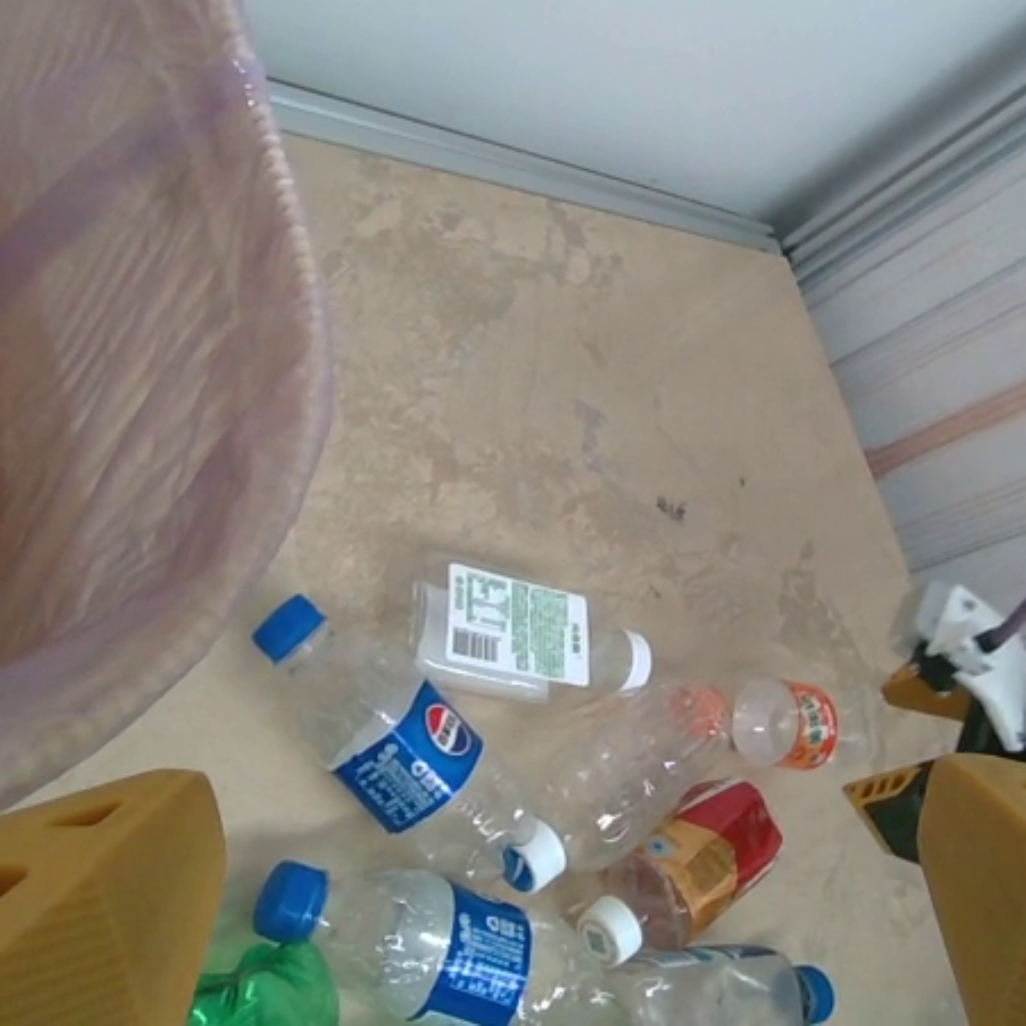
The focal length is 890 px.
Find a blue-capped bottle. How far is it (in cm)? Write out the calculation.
Location: (424, 774)
Edges: (279, 607), (502, 865)
Size in pixels = √((502 − 279)² + (865 − 607)²) = 341 px
Actual size ≈ 15.8 cm
Depth = focal length × actual size ÷ size in pixels = 890 × 15.8 ÷ 341 = 41.2 cm
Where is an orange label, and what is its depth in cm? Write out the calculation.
Location: (815, 747)
Edges: (808, 768), (815, 688)
Size in pixels = √((815 − 808)² + (768 − 688)²) = 80 px
Actual size ≈ 5.1 cm
Depth = focal length × actual size ÷ size in pixels = 890 × 5.1 ÷ 80 = 56.7 cm
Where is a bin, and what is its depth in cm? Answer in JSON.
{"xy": [67, 185], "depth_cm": 20.2}
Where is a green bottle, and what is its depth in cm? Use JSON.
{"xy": [278, 986], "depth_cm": 32.8}
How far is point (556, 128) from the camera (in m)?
0.78
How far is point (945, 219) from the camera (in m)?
0.89
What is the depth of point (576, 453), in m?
0.62
